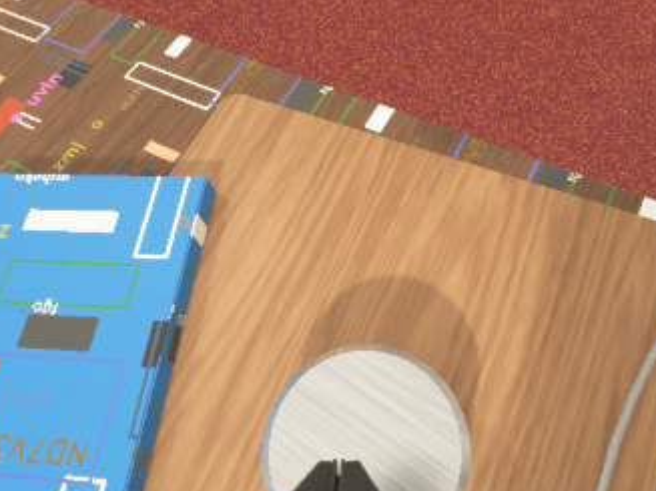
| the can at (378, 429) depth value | 19 cm. |
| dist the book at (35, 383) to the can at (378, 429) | 17 cm. |
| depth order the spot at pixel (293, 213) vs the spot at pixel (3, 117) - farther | The spot at pixel (3, 117). |
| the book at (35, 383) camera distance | 25 cm. |
